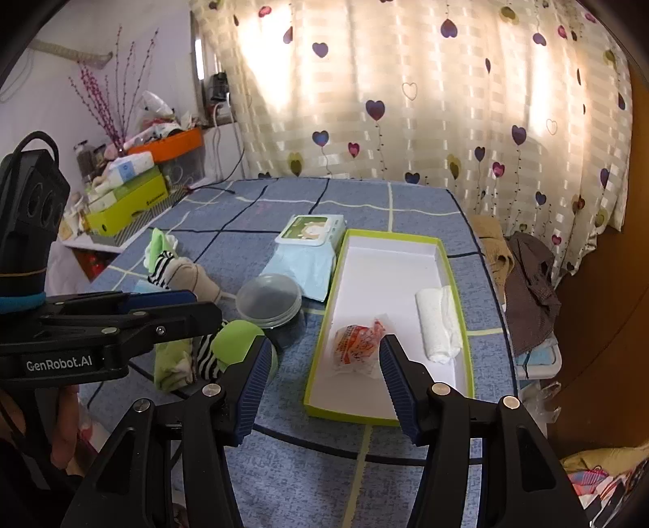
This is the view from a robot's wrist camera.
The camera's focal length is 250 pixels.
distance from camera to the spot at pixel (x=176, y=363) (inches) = 7.8
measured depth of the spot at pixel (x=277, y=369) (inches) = 8.8
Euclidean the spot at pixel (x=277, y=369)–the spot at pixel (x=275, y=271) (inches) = 4.1
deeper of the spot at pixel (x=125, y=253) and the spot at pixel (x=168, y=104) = spot at pixel (x=168, y=104)
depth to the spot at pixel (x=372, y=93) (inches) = 19.2
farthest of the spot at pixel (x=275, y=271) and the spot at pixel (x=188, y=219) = spot at pixel (x=188, y=219)
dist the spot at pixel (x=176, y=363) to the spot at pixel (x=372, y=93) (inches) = 25.9
